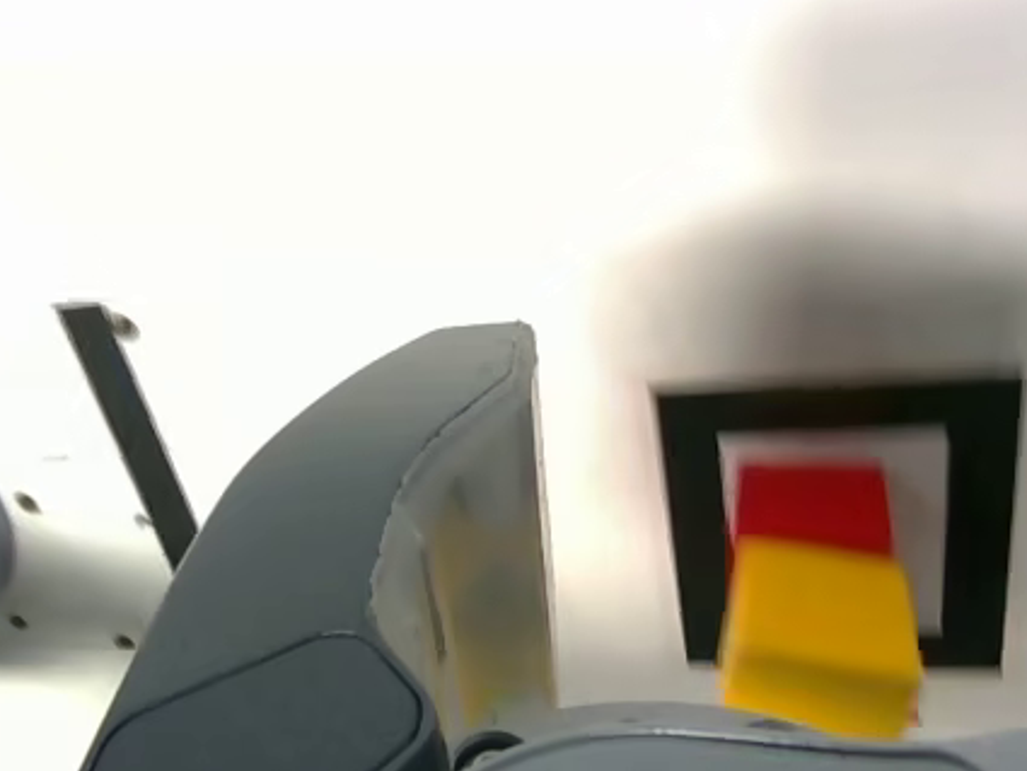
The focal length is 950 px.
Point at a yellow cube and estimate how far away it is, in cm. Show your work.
Position in the image: (820, 632)
Edges: (727, 626), (916, 651)
Span in the image = √((916 − 727)² + (651 − 626)²) = 191 px
Actual span ≈ 4.2 cm
Depth = focal length × actual span / span in the image = 950 × 4.2 / 191 = 20.9 cm
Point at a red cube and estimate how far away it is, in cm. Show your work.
Position in the image: (815, 506)
Edges: (735, 497), (887, 510)
Span in the image = √((887 − 735)² + (510 − 497)²) = 153 px
Actual span ≈ 3.9 cm
Depth = focal length × actual span / span in the image = 950 × 3.9 / 153 = 24.2 cm
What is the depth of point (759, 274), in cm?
24.7
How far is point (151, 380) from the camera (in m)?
0.313
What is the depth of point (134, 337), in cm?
30.5
